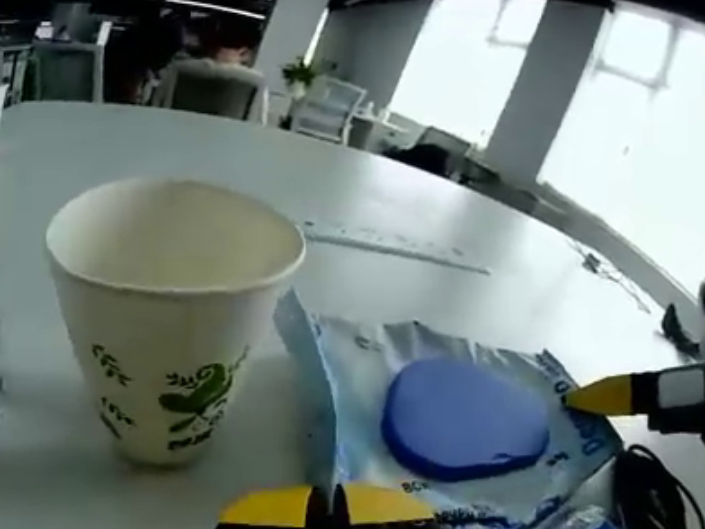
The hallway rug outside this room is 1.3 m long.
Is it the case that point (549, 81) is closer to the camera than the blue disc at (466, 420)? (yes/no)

No.

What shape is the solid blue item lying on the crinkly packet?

It is a flat, rounded oval.

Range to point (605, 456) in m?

Roughly 0.17 meters.

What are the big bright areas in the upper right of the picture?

They are windows letting in daylight.

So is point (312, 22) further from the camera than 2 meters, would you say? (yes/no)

Yes.

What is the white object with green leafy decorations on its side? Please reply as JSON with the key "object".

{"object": "paper cup"}

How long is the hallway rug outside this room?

The hallway rug is 1.3 m long.

